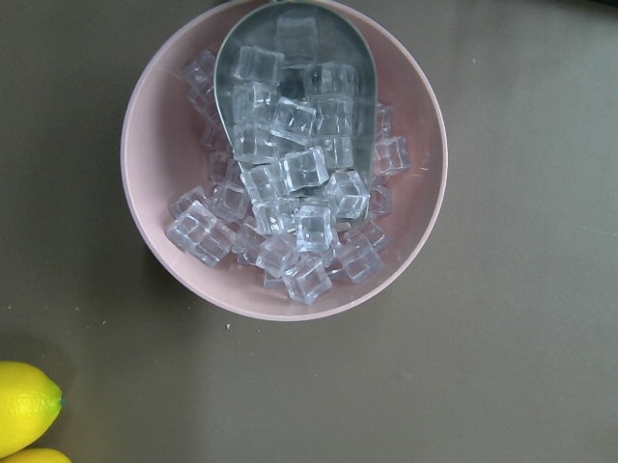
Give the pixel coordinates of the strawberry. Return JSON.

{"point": null}

